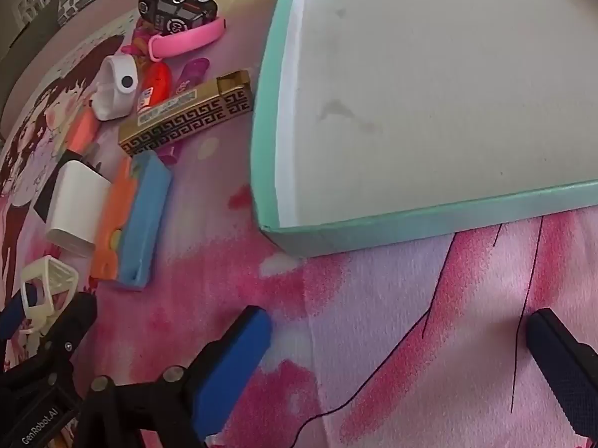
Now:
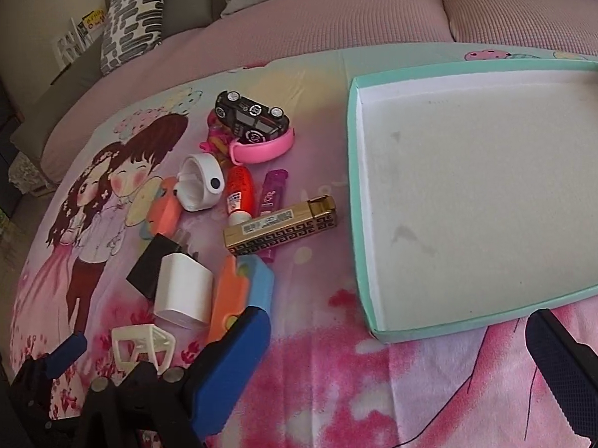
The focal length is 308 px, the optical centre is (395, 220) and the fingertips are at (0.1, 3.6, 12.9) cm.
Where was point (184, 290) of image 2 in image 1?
[73, 204]
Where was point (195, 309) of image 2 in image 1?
[87, 228]
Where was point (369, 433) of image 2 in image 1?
[280, 394]
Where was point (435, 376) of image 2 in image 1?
[372, 309]
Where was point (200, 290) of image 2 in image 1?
[95, 206]
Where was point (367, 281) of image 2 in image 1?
[271, 166]
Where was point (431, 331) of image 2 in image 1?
[360, 233]
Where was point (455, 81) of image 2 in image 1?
out of view
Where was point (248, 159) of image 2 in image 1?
[167, 52]
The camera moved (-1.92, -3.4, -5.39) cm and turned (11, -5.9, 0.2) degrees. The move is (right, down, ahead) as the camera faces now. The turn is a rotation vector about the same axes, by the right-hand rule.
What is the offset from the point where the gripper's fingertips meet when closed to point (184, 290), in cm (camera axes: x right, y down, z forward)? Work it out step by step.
In image 1: (73, 204)
Lens distortion: too large to triangulate
Estimated depth: about 16.2 cm
Right of the camera: about -13.7 cm
Down from the camera: about 4.6 cm
Offset = (right, down, depth) - fingertips = (-13.7, 4.6, 16.2) - (0.1, 3.6, 12.9) = (-13.8, 1.0, 3.3) cm
Would closing now pinch that exact spot? no
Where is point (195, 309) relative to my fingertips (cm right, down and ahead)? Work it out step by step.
In image 1: (87, 228)
Lens distortion: too large to triangulate
Estimated depth: about 16.6 cm
Right of the camera: about -13.2 cm
Down from the camera: about 5.9 cm
Offset = (right, down, depth) - fingertips = (-13.2, 5.9, 16.6) - (0.1, 3.6, 12.9) = (-13.3, 2.3, 3.7) cm
Would closing now pinch that exact spot? no
